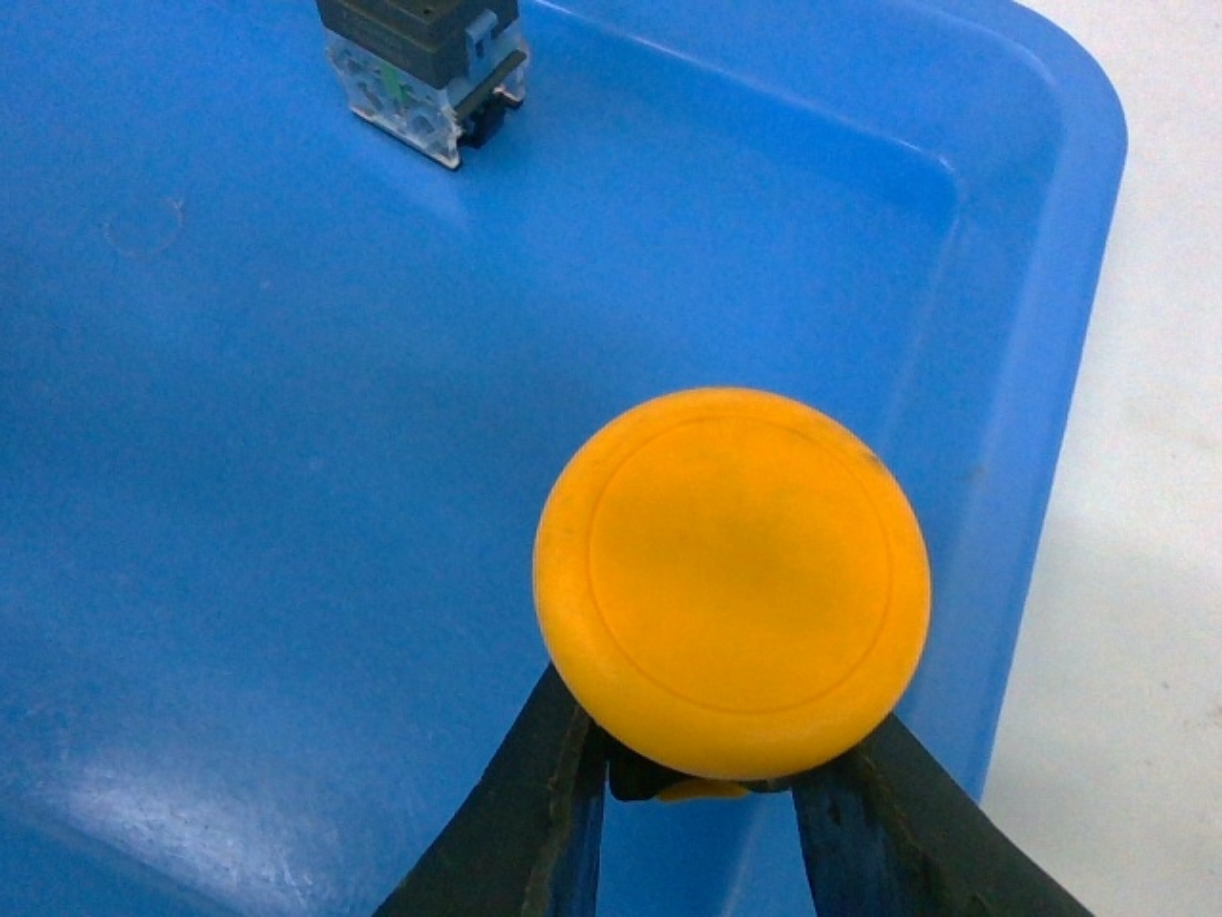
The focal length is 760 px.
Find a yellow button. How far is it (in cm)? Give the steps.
Pixel: (732, 568)
Edges: (535, 583), (928, 583)
Apparent size = 928 - 535 = 393 px
Actual size ≈ 3.9 cm
Depth = focal length · actual size / apparent size = 760 · 3.9 / 393 = 7.5 cm
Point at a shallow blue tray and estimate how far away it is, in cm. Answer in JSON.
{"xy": [312, 362], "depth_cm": 16.3}
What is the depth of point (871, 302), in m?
0.179
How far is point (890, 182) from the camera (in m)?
0.194
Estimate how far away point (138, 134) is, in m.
0.184
